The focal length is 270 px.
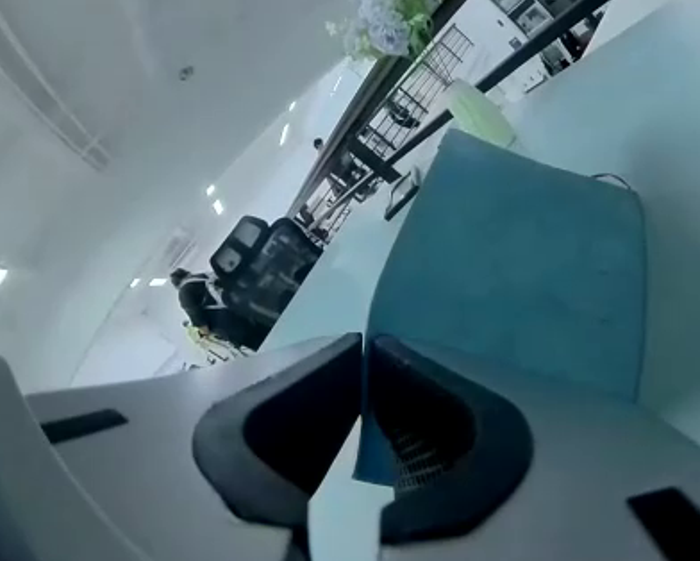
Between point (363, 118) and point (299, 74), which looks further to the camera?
point (299, 74)

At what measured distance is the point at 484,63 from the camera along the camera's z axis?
398.7 centimetres

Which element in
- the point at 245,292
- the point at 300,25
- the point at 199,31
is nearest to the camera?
the point at 245,292

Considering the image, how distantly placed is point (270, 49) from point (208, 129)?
52.32 inches

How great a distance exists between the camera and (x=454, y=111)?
0.301 meters

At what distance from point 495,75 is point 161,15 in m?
3.179

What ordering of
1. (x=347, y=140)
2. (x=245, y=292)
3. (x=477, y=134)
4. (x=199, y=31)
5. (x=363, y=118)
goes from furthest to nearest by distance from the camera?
1. (x=199, y=31)
2. (x=245, y=292)
3. (x=347, y=140)
4. (x=363, y=118)
5. (x=477, y=134)

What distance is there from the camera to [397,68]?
1.634 feet

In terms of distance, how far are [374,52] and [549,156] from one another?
0.225m

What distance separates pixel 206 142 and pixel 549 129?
359.1 centimetres

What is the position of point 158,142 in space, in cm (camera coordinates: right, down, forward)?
(-227.8, -145.0, 254.0)

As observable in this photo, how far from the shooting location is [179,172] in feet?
9.359

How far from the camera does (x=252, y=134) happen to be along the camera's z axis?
120.82 inches

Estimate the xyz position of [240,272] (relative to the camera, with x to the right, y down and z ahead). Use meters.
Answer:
(-0.501, -0.023, 1.227)

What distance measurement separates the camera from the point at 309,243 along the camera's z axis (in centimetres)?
127.6

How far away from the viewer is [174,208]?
3.011 metres

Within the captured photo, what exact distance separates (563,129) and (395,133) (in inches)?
173.32

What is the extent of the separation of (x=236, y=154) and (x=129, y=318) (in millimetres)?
4020

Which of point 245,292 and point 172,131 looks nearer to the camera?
point 245,292

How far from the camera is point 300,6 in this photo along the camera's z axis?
2.424 m

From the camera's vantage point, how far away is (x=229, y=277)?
1219 millimetres

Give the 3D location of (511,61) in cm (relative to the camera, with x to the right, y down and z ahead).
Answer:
(31.8, -41.1, 36.1)

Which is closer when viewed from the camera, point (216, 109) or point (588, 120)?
point (588, 120)
